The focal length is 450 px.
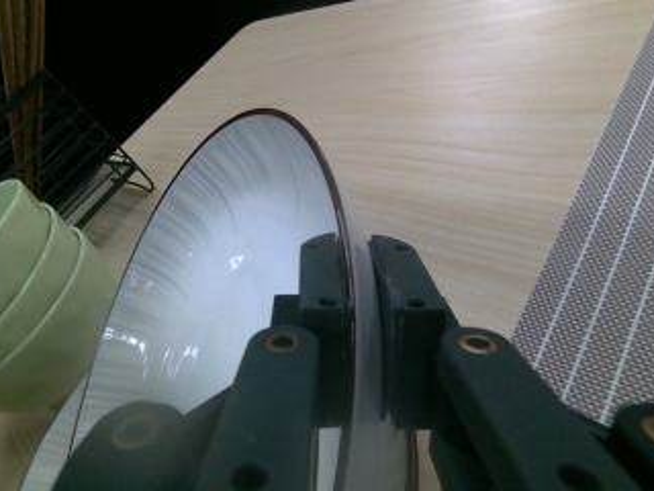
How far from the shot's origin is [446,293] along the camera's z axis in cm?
21.1

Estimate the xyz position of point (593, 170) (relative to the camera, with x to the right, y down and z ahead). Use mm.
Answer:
(130, -37, 220)

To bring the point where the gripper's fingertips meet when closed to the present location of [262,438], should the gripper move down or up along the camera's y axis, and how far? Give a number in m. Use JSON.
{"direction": "down", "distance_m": 0.016}

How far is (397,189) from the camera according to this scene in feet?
0.892

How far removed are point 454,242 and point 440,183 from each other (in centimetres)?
4.7

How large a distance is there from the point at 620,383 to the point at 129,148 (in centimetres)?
52.1

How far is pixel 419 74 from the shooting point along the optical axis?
34.5 centimetres

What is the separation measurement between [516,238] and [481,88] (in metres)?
0.133

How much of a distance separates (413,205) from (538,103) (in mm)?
99

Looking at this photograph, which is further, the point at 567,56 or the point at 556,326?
the point at 567,56

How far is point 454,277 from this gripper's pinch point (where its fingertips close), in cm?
11.7

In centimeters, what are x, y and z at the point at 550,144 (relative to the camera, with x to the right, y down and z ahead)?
(12.1, -5.5, 24.3)

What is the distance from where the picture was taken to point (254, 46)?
21.82 inches

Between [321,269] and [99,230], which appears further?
[99,230]

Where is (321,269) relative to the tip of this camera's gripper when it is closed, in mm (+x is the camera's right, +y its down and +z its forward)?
(-6, -1, -22)

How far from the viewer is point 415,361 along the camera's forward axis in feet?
0.258

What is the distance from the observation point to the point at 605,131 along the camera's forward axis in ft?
0.761

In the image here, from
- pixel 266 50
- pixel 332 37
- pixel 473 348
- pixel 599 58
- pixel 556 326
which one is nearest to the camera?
pixel 473 348

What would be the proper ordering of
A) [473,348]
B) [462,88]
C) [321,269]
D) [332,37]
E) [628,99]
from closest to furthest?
[473,348] < [321,269] < [628,99] < [462,88] < [332,37]

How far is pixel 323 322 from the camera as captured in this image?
0.252 feet

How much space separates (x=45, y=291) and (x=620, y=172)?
295 mm

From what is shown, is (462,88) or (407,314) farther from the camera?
(462,88)

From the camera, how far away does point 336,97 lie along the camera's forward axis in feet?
1.242

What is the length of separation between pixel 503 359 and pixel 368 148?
26.0cm

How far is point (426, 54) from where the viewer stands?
1.182ft

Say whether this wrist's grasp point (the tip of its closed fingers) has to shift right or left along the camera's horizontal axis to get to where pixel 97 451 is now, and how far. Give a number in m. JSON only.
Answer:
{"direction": "left", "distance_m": 0.033}

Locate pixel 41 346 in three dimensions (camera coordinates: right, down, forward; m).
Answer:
(-0.152, 0.054, 0.231)
